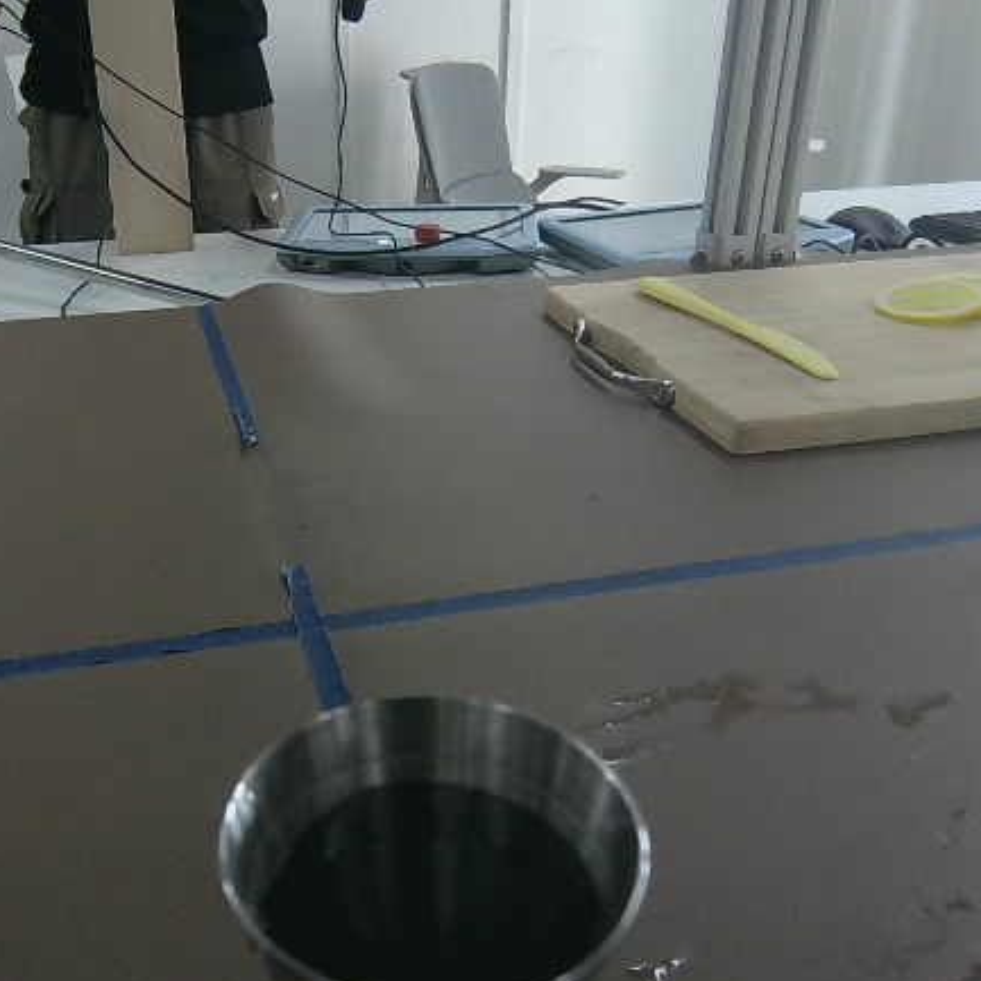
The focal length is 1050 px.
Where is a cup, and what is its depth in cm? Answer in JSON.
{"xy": [431, 852], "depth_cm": 14.3}
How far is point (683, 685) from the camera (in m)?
0.332
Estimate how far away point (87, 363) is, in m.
0.615
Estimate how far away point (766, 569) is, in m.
0.393
